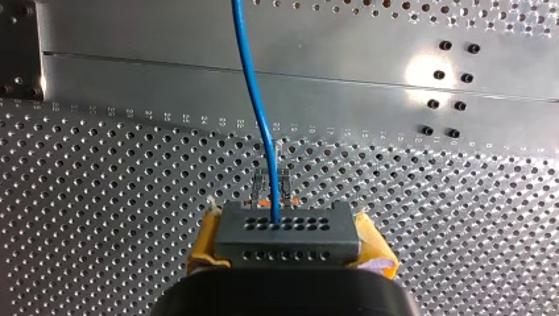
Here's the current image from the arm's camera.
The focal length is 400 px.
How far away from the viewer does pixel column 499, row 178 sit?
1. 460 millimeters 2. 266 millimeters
1
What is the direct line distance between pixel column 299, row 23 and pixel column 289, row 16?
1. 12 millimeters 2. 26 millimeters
1
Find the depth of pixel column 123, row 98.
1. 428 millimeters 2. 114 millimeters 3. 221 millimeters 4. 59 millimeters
1
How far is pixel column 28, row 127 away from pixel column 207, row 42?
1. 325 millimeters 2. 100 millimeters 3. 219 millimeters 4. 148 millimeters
3
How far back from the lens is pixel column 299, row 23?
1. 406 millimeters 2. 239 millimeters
1
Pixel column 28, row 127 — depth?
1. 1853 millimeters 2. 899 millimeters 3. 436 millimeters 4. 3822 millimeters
3
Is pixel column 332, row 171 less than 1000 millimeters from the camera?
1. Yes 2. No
1
